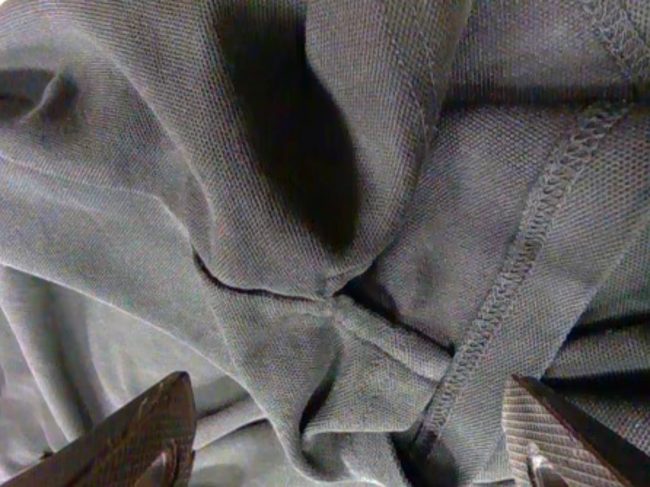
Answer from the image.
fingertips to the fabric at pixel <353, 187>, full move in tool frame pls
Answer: Left 2mm, up 32mm and forward 34mm.
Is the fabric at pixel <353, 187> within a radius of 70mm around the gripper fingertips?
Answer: Yep.
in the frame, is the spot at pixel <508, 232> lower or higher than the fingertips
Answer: Higher.
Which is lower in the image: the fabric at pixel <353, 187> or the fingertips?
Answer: The fingertips.
